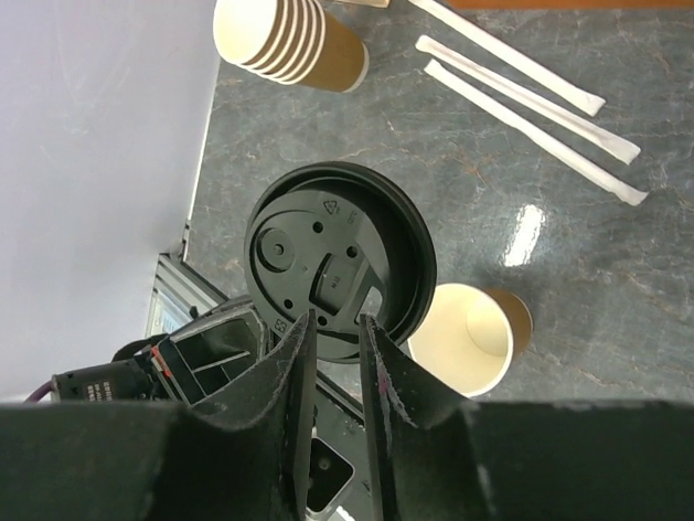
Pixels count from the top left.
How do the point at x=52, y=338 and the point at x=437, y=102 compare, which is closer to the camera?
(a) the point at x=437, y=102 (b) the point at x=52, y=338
(a)
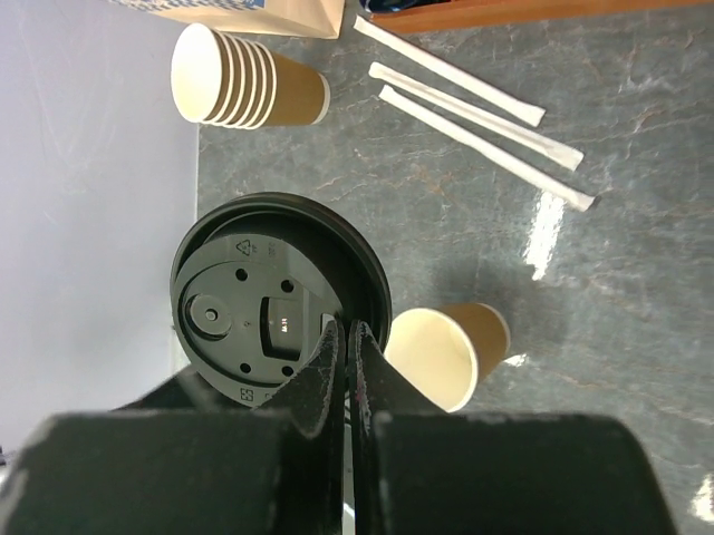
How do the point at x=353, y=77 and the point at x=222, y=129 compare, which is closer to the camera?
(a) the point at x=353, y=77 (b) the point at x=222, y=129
(a)
